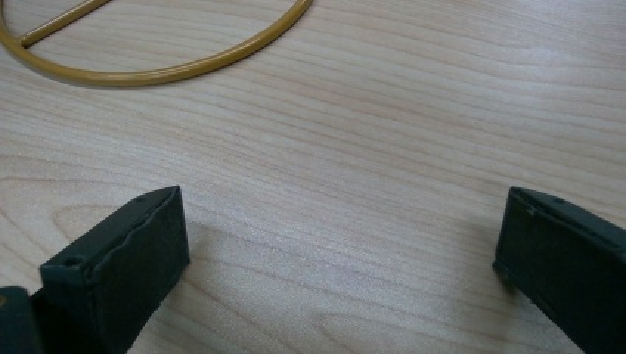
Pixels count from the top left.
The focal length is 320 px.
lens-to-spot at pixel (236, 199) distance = 12.7 centimetres
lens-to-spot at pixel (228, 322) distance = 11.1 centimetres
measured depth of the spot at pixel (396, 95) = 14.4 centimetres
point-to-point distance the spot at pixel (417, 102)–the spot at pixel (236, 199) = 8.9 centimetres
